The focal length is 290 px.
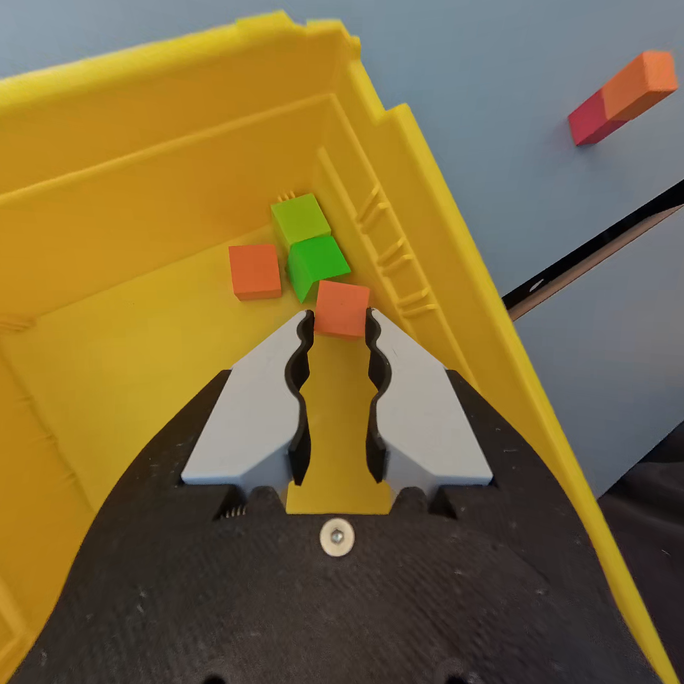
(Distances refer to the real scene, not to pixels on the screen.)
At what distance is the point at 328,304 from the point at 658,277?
0.306 m

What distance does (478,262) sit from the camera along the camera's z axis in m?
0.098

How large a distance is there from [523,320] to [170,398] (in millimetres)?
251

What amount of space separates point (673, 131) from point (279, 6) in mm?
350

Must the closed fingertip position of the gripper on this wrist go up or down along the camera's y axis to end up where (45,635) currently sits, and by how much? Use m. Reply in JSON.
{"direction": "down", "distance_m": 0.058}

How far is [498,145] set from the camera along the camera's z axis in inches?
8.75

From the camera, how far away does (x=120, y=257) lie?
0.469 ft

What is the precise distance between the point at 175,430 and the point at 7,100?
92mm

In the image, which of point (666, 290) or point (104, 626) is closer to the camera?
point (104, 626)

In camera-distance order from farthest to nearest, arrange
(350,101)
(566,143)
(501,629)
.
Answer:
(566,143) → (350,101) → (501,629)

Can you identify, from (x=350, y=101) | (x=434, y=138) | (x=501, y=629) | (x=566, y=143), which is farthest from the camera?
(x=566, y=143)

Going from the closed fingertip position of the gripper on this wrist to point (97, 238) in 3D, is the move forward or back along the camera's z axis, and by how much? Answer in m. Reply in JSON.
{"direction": "back", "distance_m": 0.028}

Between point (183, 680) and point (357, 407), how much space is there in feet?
0.517

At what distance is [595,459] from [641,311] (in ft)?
0.433

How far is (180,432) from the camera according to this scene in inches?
2.89

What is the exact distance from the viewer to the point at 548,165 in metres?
0.231

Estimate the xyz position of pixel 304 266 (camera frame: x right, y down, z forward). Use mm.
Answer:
(-21, -42, 159)

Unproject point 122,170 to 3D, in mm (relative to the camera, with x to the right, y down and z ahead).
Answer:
(-78, -61, 102)

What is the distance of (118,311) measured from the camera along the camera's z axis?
16.3cm

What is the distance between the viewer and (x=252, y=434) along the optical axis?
73mm

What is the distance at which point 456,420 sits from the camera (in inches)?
3.04

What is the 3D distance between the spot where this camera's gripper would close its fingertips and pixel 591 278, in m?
0.226

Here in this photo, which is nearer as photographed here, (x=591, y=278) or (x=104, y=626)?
(x=104, y=626)

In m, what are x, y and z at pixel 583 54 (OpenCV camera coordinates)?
(0.203, -0.242, 0.242)

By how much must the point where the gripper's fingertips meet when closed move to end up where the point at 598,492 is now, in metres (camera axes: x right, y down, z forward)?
(0.205, 0.135, 0.077)

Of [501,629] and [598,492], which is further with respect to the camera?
[598,492]

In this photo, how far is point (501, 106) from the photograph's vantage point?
22.4cm
